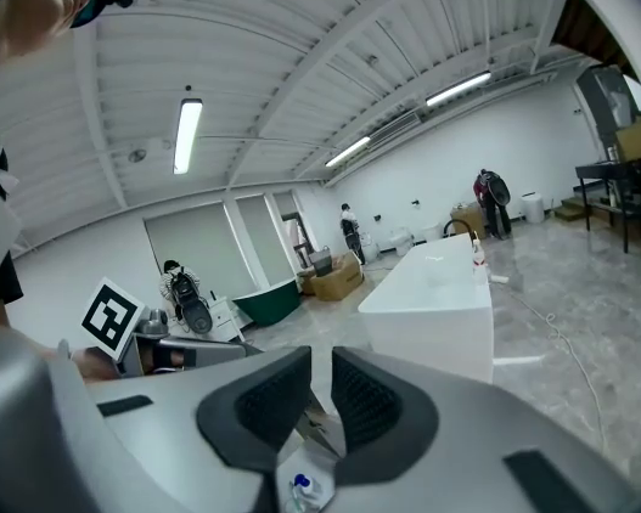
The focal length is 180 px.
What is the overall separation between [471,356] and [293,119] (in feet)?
11.040

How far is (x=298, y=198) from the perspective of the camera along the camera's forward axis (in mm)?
4750

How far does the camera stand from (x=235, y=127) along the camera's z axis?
210.9cm

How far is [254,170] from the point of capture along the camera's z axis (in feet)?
11.909

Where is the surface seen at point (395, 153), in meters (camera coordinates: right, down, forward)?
(1.824, -2.503, 3.957)

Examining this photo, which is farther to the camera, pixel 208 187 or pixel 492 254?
pixel 208 187

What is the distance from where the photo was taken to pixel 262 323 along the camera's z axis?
10.236ft

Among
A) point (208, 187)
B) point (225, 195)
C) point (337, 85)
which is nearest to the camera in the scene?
point (337, 85)

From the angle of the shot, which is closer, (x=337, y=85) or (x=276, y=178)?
(x=337, y=85)

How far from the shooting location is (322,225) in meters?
5.100

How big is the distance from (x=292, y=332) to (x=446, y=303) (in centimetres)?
219.9

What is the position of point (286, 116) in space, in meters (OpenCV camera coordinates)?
(-0.505, -2.057, 2.300)

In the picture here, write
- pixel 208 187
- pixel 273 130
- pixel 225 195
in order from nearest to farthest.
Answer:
pixel 273 130 → pixel 208 187 → pixel 225 195

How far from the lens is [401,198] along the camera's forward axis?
4.285m

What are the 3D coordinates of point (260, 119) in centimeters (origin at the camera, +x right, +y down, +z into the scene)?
(-82.0, -186.8, 212.2)

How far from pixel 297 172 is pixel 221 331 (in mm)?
3827

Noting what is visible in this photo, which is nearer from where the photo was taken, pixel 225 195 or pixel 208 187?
pixel 208 187

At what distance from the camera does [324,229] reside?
5.088 meters

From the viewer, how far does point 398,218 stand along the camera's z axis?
4.512 meters

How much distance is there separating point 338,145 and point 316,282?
9.231ft

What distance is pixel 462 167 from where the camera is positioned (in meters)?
3.078

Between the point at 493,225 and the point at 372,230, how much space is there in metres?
3.064

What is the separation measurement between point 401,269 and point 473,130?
3.745 metres
